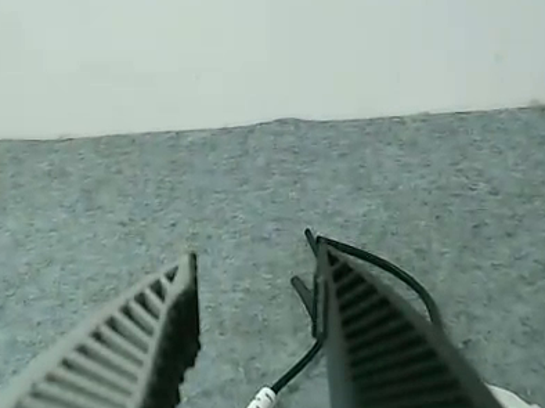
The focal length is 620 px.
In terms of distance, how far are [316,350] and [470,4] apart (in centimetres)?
26.5

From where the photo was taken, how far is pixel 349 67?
463 millimetres

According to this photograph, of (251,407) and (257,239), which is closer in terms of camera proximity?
(251,407)

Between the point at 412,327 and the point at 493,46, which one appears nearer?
the point at 412,327

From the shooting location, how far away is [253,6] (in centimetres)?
44.2

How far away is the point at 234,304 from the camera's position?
0.334m

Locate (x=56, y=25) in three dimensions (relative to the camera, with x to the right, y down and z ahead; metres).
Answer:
(-0.166, -0.137, 0.471)

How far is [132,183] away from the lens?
1.489 feet

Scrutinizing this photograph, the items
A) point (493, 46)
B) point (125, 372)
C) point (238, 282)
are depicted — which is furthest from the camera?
point (493, 46)

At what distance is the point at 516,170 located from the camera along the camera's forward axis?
0.393 metres

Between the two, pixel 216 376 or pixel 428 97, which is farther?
pixel 428 97

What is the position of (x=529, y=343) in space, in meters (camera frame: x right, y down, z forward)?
(0.114, 0.062, 0.284)

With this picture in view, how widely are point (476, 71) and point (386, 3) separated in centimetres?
8.4

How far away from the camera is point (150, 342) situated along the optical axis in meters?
0.100

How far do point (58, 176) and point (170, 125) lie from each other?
97 mm

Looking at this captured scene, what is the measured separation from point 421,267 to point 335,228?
6.0 centimetres

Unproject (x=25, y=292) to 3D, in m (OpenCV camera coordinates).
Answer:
(-0.144, 0.052, 0.370)

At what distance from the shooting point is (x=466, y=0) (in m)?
0.419

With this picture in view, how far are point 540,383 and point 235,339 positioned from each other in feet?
0.451

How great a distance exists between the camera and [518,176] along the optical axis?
1.271 ft

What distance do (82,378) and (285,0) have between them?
0.386 meters

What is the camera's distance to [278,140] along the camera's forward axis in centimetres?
47.1

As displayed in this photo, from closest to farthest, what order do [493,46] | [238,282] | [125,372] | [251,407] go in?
[125,372] < [251,407] < [238,282] < [493,46]
